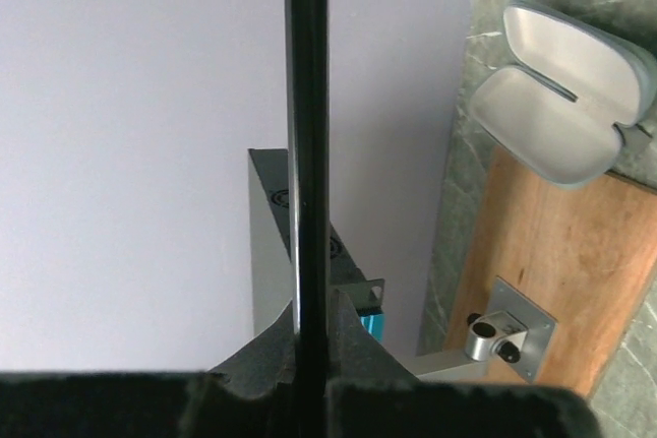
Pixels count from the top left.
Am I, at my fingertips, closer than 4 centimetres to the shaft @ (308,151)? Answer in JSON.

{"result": false}

